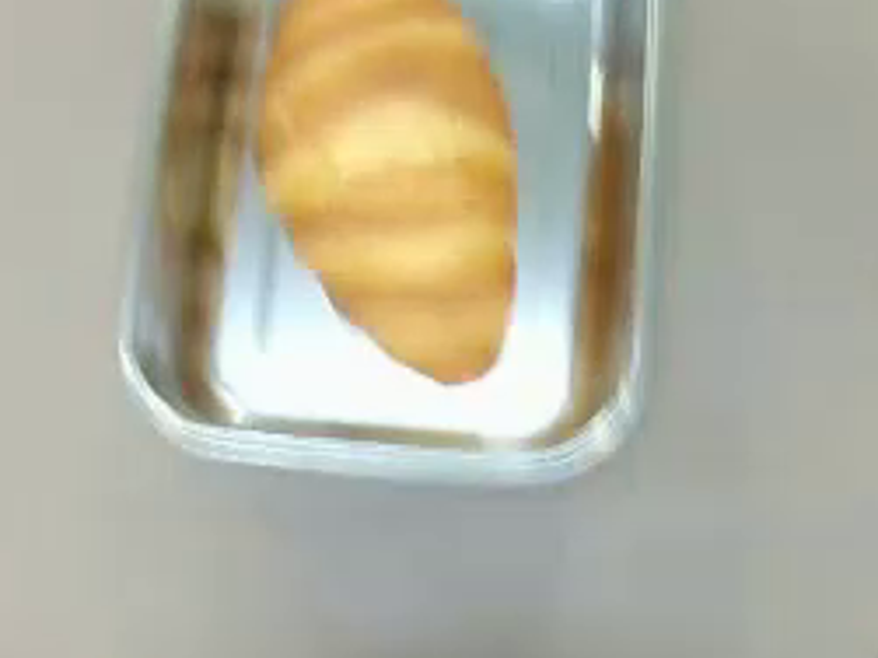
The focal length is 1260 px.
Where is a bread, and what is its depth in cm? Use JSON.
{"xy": [386, 141], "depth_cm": 31.6}
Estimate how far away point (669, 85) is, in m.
0.370
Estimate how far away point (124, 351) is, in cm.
29.8
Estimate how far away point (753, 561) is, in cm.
34.7
